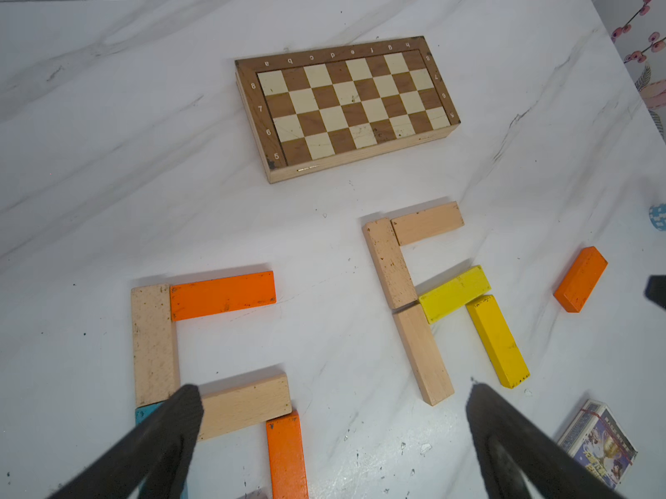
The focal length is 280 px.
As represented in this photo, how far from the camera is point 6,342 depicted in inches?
8.94

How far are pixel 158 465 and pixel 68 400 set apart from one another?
229mm

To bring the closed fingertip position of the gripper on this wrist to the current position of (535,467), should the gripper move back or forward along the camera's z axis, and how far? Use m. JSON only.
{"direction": "back", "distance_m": 0.030}

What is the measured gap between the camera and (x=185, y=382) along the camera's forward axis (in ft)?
0.815

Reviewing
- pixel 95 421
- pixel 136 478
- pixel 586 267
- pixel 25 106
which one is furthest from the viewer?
pixel 586 267

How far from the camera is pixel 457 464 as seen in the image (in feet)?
0.939

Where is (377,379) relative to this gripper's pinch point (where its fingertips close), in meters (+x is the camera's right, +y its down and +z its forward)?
(0.044, 0.074, 0.189)

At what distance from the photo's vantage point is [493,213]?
1.173ft

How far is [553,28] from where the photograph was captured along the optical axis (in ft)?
1.516

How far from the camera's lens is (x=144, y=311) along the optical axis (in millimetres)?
239

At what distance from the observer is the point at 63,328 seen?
23.7 cm

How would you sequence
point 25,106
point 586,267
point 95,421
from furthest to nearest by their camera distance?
point 586,267 > point 25,106 > point 95,421

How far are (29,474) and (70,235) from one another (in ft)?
0.567

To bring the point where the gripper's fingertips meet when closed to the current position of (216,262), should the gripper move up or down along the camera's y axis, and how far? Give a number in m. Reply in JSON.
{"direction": "up", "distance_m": 0.037}

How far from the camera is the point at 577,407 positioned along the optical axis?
0.329 m

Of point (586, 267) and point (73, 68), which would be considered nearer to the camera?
point (73, 68)

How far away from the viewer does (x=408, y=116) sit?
321mm

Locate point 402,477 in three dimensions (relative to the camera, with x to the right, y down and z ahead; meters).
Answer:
(0.067, 0.204, 0.272)

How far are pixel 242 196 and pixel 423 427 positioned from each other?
288mm

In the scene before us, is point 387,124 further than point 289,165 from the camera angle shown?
Yes

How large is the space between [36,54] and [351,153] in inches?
12.79

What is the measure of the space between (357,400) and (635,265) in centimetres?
43.8

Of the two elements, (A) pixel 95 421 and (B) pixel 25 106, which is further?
(B) pixel 25 106

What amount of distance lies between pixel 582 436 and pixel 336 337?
0.942 ft

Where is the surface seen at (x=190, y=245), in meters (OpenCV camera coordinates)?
(-0.137, -0.004, 0.271)

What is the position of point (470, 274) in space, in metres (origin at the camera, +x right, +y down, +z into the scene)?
(0.156, 0.026, 0.317)

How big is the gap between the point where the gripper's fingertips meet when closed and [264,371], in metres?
0.188
